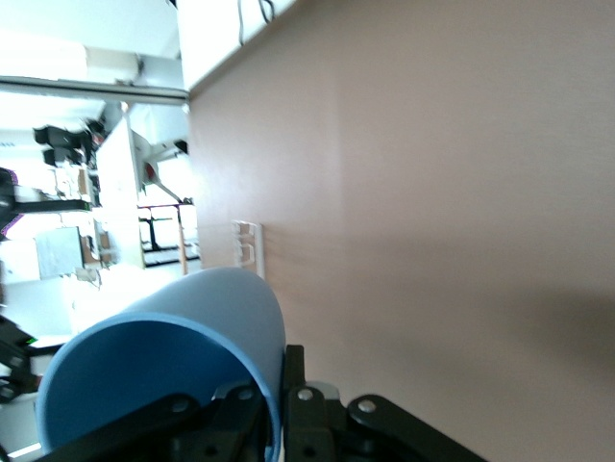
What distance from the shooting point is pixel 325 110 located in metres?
0.643

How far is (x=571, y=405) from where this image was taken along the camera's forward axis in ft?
1.228

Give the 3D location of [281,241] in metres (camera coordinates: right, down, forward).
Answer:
(-0.063, 0.019, 0.814)

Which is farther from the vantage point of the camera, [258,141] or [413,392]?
[258,141]

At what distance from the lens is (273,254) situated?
0.849m

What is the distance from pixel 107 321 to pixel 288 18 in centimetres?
73.1

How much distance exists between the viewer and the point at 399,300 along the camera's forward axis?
55.0 centimetres

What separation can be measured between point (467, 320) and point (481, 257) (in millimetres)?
83

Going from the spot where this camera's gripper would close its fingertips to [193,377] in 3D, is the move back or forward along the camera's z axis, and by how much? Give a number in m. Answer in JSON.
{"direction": "forward", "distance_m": 0.028}

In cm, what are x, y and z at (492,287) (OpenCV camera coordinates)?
(21.2, 6.4, 42.9)

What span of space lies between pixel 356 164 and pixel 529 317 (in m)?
0.324

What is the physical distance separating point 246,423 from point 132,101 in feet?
4.094

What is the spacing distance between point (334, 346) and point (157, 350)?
0.551 meters

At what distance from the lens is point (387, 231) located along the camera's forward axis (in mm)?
555

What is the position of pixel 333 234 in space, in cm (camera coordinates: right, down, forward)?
(4.2, 0.3, 66.1)

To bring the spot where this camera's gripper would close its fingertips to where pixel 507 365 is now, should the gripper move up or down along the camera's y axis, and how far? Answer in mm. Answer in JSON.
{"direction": "down", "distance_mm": 93}

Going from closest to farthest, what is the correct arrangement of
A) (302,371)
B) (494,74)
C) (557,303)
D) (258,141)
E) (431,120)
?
1. (302,371)
2. (557,303)
3. (494,74)
4. (431,120)
5. (258,141)

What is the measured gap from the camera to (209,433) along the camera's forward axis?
9.5cm

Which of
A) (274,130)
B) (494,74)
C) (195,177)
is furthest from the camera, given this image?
(195,177)

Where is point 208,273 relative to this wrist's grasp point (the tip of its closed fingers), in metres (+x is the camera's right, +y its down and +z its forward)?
(-0.035, -0.041, 0.002)

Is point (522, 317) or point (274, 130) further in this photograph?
point (274, 130)

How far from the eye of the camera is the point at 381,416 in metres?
0.105

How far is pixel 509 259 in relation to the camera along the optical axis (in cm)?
40.9

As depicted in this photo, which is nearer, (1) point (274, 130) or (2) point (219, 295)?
(2) point (219, 295)

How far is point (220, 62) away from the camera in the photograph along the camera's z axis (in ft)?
3.167

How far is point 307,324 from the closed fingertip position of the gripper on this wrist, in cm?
61.2

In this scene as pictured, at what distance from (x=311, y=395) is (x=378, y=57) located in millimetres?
522
